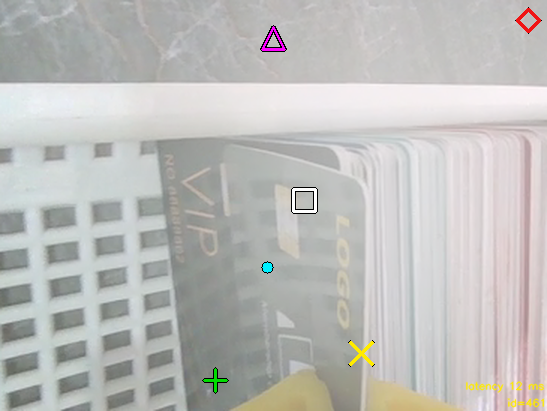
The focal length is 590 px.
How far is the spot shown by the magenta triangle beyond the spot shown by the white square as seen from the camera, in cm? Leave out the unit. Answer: 5.8
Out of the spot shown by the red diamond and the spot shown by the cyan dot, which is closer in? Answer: spot shown by the cyan dot
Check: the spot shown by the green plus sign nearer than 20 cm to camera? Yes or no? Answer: Yes.
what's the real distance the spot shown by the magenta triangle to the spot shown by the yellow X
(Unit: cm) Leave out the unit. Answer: 9.2
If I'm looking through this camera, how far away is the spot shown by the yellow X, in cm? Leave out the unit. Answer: 8.0
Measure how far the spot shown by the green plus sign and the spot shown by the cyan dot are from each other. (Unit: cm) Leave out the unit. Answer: 4.1
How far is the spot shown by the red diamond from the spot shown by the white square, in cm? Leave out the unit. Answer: 14.8
